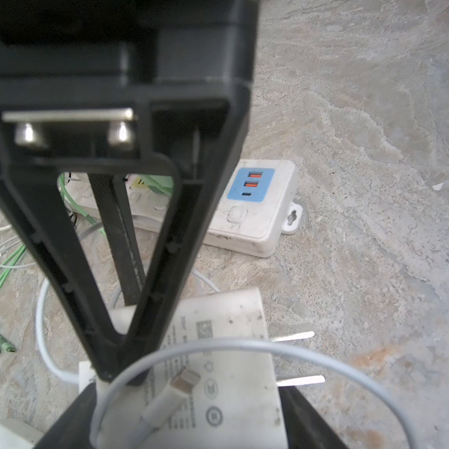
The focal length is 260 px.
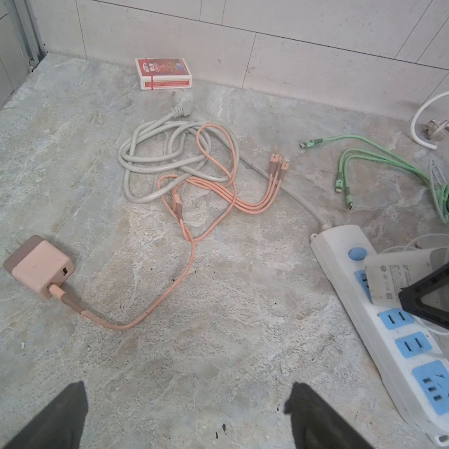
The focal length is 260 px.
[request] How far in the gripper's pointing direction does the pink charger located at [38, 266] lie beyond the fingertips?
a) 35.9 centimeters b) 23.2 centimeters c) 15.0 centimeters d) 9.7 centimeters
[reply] c) 15.0 centimeters
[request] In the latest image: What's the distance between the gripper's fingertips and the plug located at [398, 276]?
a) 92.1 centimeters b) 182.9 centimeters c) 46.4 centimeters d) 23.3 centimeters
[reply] d) 23.3 centimeters
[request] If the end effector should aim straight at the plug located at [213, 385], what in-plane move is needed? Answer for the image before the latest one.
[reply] right 0.9 centimeters / up 1.8 centimeters
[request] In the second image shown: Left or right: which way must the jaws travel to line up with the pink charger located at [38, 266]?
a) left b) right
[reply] a) left
